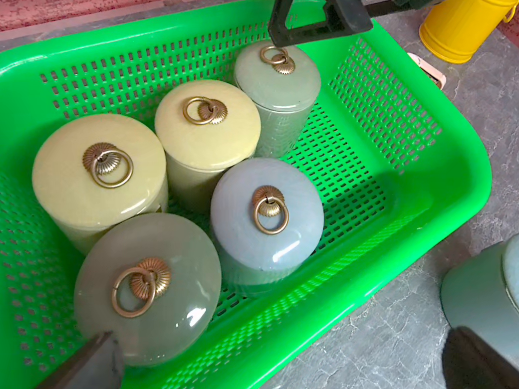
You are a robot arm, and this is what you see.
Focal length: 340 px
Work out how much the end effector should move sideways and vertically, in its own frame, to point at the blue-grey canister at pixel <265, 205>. Left 1.2 cm; down 4.3 cm
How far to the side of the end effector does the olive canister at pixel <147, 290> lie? Left 7.4 cm
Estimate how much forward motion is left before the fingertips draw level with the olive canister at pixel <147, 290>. About 7.2 cm
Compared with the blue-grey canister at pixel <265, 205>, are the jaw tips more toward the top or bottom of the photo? Bottom
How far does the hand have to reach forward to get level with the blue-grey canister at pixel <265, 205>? About 12.6 cm
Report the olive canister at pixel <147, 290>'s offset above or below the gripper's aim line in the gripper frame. Down 5.8 cm
